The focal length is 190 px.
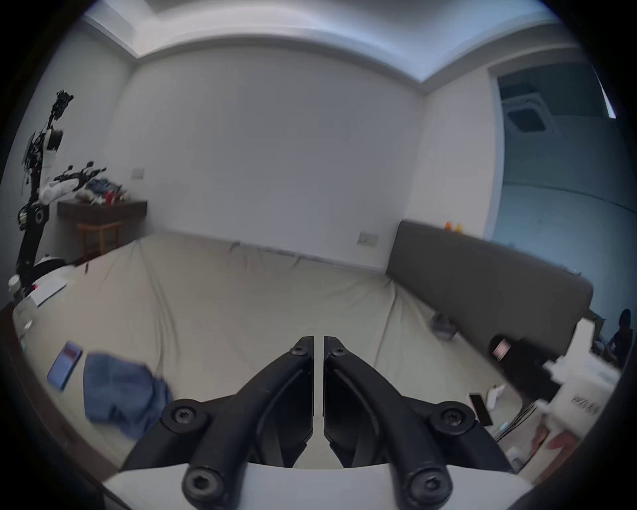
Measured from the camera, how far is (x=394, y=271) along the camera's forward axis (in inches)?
58.99

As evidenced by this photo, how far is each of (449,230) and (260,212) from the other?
4.414 feet

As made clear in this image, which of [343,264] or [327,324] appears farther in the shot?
[343,264]

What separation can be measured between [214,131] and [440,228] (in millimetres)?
1831

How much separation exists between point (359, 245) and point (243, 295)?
3.575ft

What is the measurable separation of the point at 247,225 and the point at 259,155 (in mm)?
559

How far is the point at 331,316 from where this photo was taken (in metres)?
0.809

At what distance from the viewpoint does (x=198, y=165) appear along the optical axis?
1208mm

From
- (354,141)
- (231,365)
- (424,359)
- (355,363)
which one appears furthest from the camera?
(354,141)

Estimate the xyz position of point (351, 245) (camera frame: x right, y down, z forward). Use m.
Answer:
(0.276, -0.091, 1.576)

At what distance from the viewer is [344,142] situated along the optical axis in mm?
1346

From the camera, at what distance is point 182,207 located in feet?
4.184

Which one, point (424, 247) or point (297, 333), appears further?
point (424, 247)

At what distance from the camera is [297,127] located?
1.258 m

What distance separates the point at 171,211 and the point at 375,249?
5.956 feet

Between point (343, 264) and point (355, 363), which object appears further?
point (343, 264)

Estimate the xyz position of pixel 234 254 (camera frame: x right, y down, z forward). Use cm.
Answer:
(-59.0, -0.8, 123.1)

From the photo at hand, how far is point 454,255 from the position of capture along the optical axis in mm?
903

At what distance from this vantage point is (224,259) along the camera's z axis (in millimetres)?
1096

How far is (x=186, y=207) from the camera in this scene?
4.206 feet

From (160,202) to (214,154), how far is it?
64.6 centimetres

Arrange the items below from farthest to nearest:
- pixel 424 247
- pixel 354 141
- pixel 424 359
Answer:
1. pixel 354 141
2. pixel 424 247
3. pixel 424 359

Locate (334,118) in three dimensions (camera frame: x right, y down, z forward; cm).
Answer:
(13.1, -112.0, 127.7)
